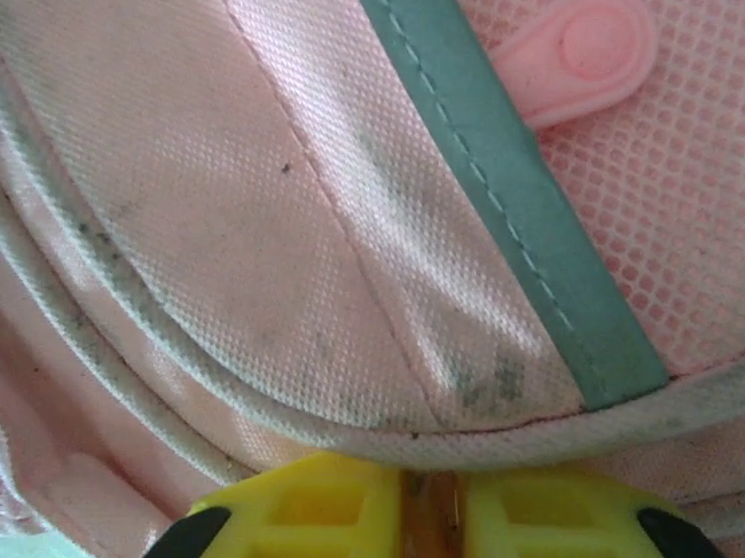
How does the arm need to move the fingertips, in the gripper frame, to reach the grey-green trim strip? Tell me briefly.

9 mm right, 52 mm up and 8 mm back to get there.

